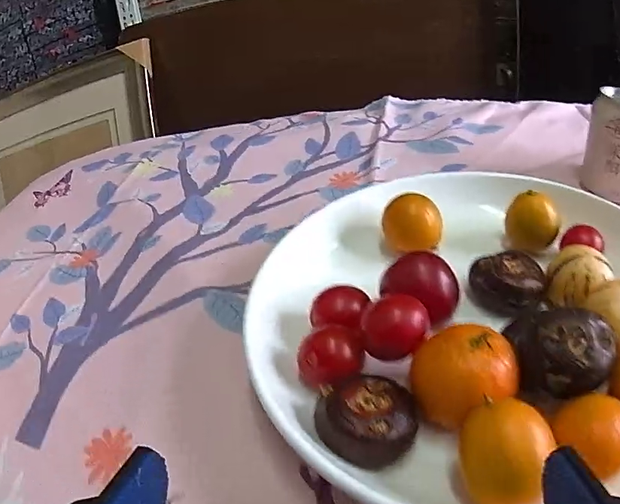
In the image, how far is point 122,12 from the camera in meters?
0.99

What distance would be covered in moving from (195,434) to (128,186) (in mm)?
318

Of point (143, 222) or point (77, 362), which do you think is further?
point (143, 222)

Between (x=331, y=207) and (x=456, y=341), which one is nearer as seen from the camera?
(x=456, y=341)

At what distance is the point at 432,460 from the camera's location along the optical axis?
167 mm

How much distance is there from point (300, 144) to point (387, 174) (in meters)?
0.11

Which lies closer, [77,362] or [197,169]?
[77,362]

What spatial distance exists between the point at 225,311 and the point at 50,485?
0.469ft

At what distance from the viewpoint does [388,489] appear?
14.8 centimetres

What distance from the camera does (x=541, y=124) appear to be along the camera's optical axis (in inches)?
18.01

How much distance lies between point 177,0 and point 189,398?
109.4 cm

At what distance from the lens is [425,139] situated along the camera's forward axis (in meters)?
0.44

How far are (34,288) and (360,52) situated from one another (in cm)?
89.5

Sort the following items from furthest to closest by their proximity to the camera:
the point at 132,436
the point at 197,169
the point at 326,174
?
the point at 197,169
the point at 326,174
the point at 132,436

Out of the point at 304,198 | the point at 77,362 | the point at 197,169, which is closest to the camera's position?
the point at 77,362

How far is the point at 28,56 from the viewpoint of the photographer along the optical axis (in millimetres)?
1087

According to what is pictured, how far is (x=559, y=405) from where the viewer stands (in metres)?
0.16

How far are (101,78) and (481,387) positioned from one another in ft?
3.74

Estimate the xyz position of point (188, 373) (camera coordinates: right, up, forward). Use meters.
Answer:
(-0.066, -0.063, 0.234)

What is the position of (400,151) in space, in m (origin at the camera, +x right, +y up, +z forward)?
(0.083, 0.095, 0.421)

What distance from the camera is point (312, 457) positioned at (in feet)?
0.48

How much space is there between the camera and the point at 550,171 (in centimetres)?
37.4

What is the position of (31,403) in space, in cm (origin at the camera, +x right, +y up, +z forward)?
(-17.1, -8.3, 23.2)
